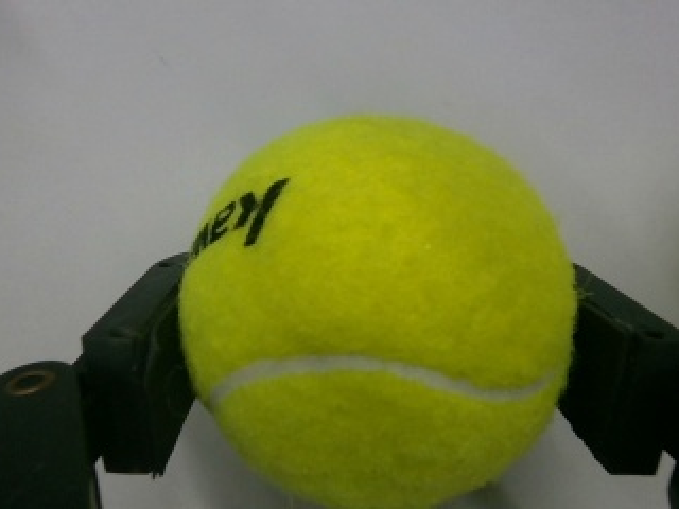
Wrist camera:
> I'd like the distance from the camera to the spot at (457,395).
0.048 m.
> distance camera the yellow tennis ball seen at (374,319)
0.046 m.
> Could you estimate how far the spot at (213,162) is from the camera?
0.134 m.
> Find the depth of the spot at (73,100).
0.142 m.
